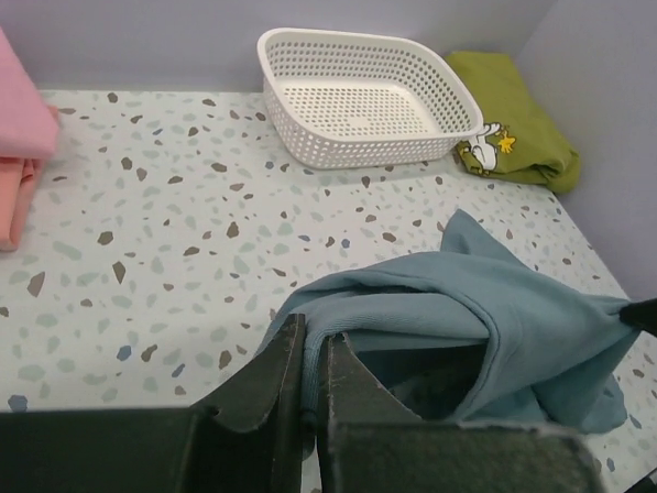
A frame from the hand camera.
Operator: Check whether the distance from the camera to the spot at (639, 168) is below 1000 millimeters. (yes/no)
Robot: Yes
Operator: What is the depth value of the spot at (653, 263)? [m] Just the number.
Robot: 0.710
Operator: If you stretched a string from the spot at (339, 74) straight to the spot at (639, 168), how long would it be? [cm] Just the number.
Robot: 54.0
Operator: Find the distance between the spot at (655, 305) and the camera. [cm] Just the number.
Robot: 36.0
